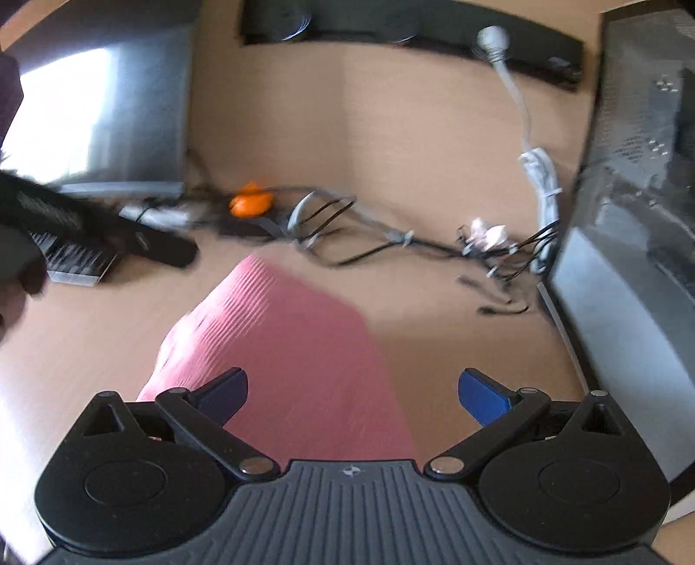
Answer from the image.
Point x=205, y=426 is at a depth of 6.9 centimetres.
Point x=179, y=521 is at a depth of 3.7 centimetres.
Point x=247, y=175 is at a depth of 47.1 centimetres.
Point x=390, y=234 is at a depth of 43.9 centimetres.
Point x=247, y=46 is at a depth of 35.4 centimetres.
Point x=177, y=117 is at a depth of 31.4 centimetres.
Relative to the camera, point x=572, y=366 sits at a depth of 29.5 centimetres.
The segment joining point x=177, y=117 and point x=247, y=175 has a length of 16.8 centimetres.
